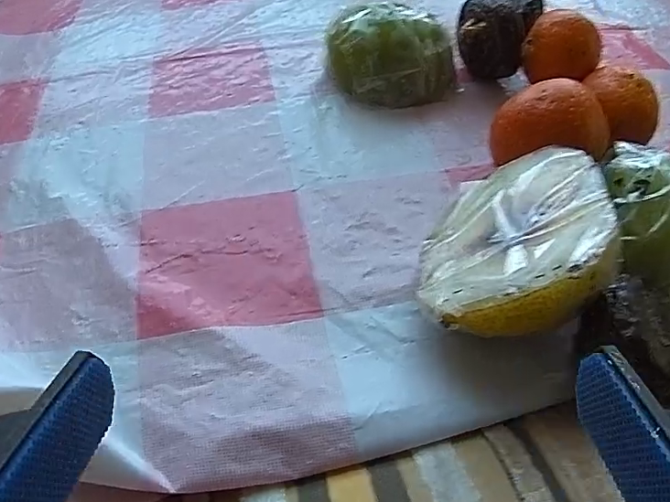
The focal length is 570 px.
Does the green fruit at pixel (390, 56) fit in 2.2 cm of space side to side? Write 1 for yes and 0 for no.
0
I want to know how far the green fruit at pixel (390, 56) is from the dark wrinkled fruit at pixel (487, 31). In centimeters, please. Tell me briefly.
It's about 4.6 cm.
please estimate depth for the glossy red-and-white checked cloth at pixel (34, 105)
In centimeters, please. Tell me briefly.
Somewhere near 24.2 cm.
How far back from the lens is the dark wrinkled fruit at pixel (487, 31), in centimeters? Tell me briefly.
The depth is 23.6 cm.
